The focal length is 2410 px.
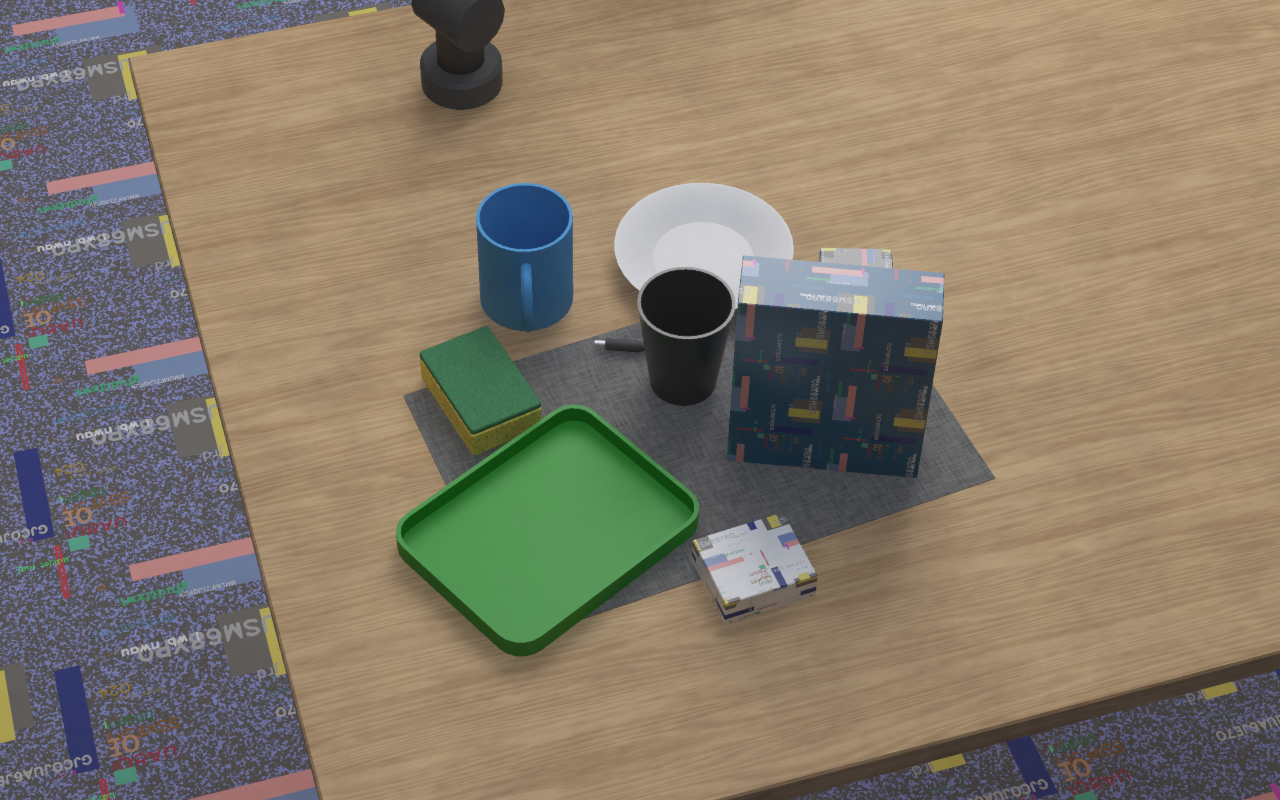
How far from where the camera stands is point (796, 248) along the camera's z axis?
90.88 inches

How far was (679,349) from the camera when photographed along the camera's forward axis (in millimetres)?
2102

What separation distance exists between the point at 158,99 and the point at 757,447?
2.463 feet

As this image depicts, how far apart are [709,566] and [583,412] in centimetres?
20.9

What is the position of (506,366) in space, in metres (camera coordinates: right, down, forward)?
(-0.120, -0.030, 2.157)

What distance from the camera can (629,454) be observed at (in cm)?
212.8

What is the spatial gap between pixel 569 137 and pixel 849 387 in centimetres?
50.4

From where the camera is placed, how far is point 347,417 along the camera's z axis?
7.095 feet

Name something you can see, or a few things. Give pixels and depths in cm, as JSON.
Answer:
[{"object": "sponge", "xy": [480, 389], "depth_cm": 213.9}, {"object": "tray", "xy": [547, 529], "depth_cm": 207.9}]

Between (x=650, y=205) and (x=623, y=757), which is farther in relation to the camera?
(x=650, y=205)

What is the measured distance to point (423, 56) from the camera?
7.961ft

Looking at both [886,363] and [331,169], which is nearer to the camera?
[886,363]

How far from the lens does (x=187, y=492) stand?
3.086 meters

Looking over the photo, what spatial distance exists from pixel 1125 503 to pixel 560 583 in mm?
503

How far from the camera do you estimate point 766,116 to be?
7.965ft

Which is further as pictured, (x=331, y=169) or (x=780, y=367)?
(x=331, y=169)

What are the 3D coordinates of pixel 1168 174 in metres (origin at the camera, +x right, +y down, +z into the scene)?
(0.523, -0.223, 2.383)

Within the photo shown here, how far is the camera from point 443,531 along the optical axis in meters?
2.076
